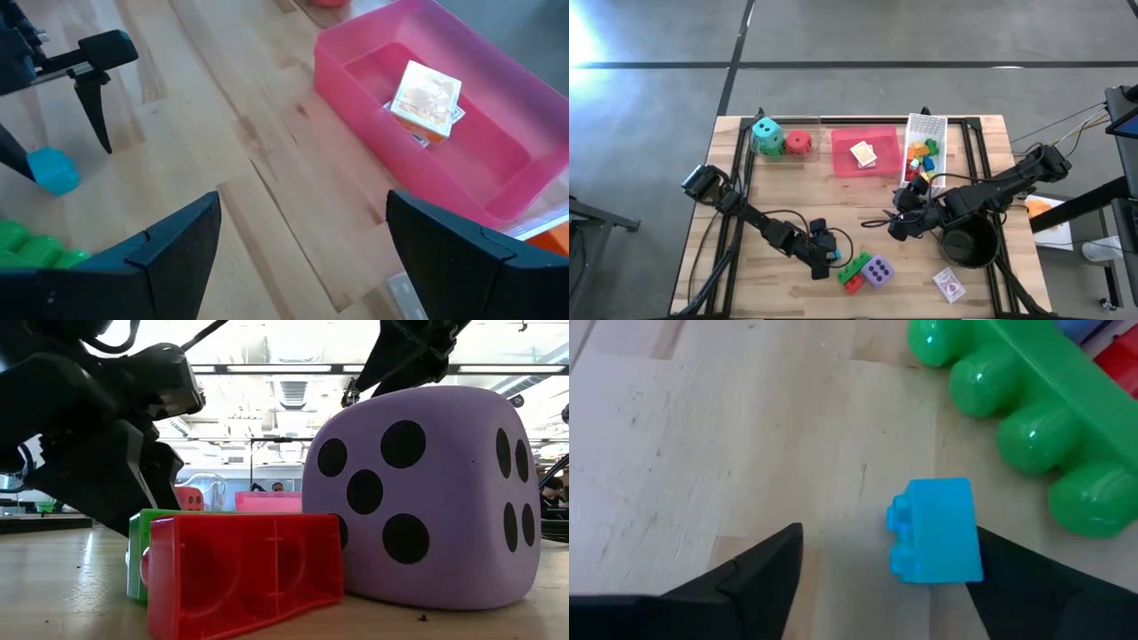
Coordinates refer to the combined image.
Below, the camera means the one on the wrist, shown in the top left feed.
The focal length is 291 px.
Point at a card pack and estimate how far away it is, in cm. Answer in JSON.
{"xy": [429, 93], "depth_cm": 32.1}
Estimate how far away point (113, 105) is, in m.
0.323
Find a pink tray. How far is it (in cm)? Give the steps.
Pixel: (426, 169)
Opposite edges: (329, 27), (545, 187)
Size in the image = √((545 - 329)² + (187 - 27)²) = 269 px
Physical size ≈ 25.8 cm
Distance from the camera = focal length · physical size / size in the image = 291 · 25.8 / 269 = 27.9 cm
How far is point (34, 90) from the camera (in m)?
0.323
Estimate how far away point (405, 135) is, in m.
0.264
